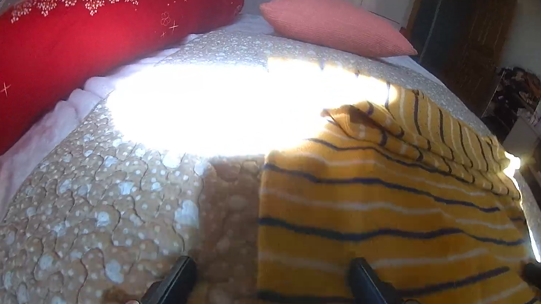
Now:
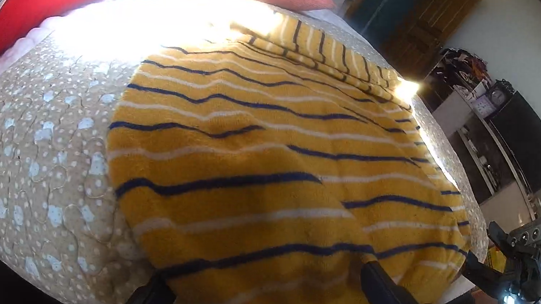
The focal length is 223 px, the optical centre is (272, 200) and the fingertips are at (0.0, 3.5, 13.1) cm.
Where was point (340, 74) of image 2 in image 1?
[469, 174]
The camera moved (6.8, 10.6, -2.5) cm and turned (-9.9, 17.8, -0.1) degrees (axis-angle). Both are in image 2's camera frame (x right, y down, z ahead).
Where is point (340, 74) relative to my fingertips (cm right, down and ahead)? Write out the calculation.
Same point in image 1: (469, 174)
Lens distortion: too large to triangulate
Depth ≈ 25.5 cm
Right of the camera ≈ 9.2 cm
Down from the camera ≈ -16.9 cm
Offset = (right, down, depth) − fingertips = (9.2, -16.9, 25.5) − (0.0, 3.5, 13.1) = (9.2, -20.4, 12.4) cm
Between the fingers? no
